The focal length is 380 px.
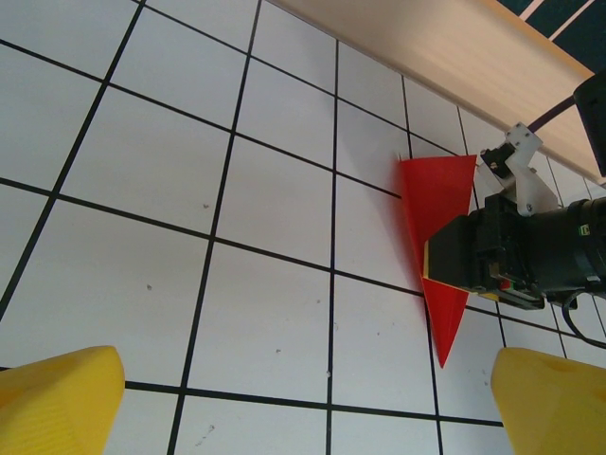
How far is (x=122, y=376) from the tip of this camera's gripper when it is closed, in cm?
4.7

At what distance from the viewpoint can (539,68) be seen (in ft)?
1.67

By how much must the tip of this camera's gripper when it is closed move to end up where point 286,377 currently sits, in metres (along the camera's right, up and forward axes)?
(-0.011, -0.064, 0.154)

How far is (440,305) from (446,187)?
0.12 m

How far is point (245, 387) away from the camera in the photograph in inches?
9.19

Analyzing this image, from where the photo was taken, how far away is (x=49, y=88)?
25.2 centimetres

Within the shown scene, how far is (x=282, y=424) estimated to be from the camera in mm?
235

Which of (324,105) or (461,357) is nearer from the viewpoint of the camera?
(461,357)

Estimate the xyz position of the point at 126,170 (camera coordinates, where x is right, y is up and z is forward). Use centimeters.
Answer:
(-11.9, 4.1, 25.5)

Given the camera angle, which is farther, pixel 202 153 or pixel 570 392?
pixel 202 153

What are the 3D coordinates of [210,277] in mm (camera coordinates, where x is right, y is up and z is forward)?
(-61, -32, 252)

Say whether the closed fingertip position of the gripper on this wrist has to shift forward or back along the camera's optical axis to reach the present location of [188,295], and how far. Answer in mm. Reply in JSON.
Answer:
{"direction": "forward", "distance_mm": 147}

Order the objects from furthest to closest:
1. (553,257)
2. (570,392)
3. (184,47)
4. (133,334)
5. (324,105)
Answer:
1. (324,105)
2. (184,47)
3. (553,257)
4. (133,334)
5. (570,392)

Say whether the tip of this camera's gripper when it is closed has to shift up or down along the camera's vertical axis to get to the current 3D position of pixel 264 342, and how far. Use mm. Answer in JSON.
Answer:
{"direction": "down", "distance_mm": 42}

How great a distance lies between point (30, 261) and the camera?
207mm

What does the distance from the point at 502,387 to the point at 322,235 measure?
22.7 cm

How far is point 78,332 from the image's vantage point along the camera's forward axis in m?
0.20

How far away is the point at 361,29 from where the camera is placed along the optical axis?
0.47 m

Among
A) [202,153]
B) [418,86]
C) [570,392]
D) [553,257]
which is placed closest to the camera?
[570,392]

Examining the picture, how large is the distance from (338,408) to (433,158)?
0.844 ft

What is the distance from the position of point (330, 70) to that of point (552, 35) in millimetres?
299

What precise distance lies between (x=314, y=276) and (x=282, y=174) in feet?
0.30

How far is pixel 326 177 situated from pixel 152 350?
0.20 metres

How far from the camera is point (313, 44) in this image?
419 millimetres

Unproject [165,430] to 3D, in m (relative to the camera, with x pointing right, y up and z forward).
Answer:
(-0.075, -0.110, 0.204)

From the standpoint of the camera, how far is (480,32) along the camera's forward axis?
0.47m
